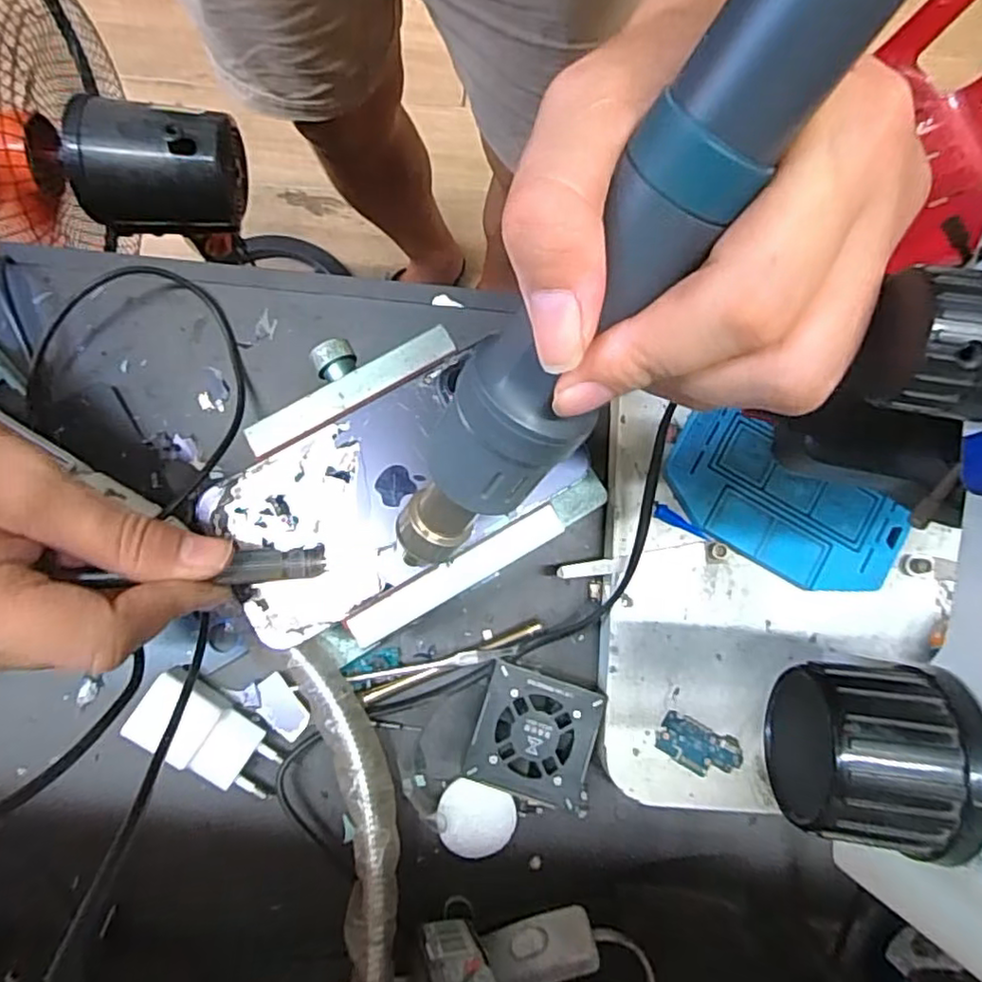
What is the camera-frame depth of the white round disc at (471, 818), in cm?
32.3
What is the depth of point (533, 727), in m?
0.306
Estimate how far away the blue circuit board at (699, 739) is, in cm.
31.0
